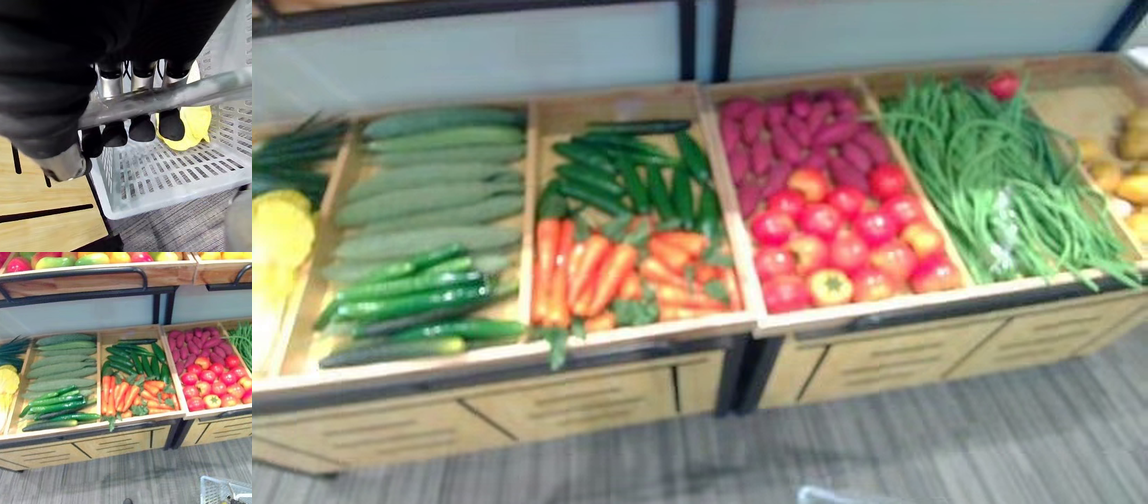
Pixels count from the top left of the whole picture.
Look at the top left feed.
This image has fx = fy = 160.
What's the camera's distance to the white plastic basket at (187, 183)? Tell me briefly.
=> Along the camera's viewing axis, the white plastic basket at (187, 183) is 26.3 cm out.
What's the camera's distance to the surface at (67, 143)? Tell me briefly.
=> Along the camera's viewing axis, the surface at (67, 143) is 6.8 cm out.
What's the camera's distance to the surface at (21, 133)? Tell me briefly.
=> Along the camera's viewing axis, the surface at (21, 133) is 5.3 cm out.
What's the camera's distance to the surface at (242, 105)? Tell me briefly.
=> Along the camera's viewing axis, the surface at (242, 105) is 26.9 cm out.
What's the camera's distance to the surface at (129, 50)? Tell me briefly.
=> Along the camera's viewing axis, the surface at (129, 50) is 6.9 cm out.
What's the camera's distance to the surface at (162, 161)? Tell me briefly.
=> Along the camera's viewing axis, the surface at (162, 161) is 32.4 cm out.
